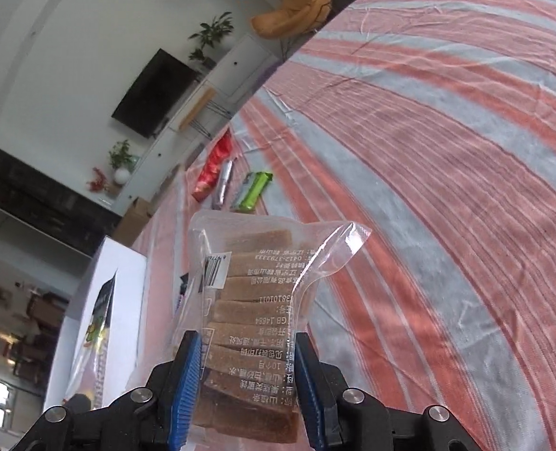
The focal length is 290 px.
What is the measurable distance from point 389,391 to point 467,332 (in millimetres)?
55

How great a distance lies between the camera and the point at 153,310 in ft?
1.369

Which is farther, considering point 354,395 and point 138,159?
point 138,159

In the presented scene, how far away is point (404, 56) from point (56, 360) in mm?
867

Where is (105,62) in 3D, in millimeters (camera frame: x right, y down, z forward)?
(-1662, -1744, 2272)

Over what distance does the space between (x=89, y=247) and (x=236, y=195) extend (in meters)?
3.727

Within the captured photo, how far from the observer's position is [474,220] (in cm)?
15.2

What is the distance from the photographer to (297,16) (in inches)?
59.74

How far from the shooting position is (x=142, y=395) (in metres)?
0.067

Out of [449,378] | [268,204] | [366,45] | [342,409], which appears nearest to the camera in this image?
[342,409]

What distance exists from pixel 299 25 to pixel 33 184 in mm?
3254

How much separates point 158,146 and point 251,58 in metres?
1.286

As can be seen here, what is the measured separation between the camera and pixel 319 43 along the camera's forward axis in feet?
1.647

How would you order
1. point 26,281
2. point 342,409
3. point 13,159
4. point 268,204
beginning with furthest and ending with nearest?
point 26,281 → point 13,159 → point 268,204 → point 342,409

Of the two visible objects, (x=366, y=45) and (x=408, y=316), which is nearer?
(x=408, y=316)

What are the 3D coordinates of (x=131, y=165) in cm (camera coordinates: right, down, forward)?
(-158.9, -70.5, 290.9)

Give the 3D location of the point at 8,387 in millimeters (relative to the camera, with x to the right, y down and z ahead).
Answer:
(-4203, 2420, 2566)

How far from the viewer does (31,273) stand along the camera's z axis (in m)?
3.069

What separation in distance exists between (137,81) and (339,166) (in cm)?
296.3

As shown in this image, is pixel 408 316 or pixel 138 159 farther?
pixel 138 159

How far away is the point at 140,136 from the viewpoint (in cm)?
279.8

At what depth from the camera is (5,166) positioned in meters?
2.303

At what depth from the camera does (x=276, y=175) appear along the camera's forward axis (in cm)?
35.0
